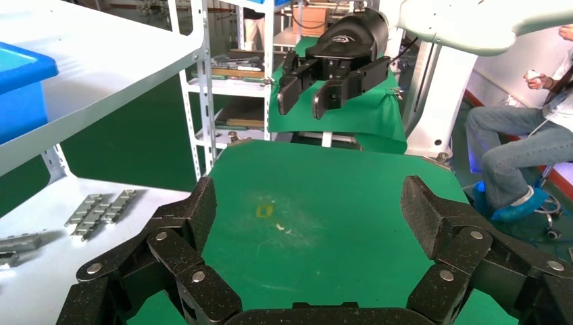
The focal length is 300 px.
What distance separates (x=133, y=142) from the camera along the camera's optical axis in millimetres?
1993

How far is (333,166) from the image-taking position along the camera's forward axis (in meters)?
0.68

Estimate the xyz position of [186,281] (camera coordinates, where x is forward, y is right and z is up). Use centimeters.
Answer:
(8.6, -3.0, -3.4)

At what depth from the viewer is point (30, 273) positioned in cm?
52.1

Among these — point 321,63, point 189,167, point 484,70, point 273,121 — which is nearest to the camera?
point 321,63

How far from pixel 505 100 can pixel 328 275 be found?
8.256 feet

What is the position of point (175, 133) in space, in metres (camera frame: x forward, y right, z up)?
(2.130, -0.812, 0.240)

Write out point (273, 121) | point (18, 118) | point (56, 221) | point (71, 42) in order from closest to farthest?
point (18, 118), point (71, 42), point (56, 221), point (273, 121)

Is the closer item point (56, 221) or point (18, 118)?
point (18, 118)

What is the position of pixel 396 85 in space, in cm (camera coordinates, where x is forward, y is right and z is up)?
(118.8, 44.2, 32.6)

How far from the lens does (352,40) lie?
346mm

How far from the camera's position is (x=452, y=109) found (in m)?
1.52

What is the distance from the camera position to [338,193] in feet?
1.98

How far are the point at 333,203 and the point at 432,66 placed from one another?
1209 mm

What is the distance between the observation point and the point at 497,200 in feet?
4.74

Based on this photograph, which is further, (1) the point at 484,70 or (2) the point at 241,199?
(1) the point at 484,70

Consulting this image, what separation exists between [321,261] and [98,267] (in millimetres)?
409

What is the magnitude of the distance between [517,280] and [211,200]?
12.7 centimetres

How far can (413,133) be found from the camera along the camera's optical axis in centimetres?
164.6

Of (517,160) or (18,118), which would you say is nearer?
(18,118)

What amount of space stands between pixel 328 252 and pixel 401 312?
16.74 inches

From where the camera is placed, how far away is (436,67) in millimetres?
1452

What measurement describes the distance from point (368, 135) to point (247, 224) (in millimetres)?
861
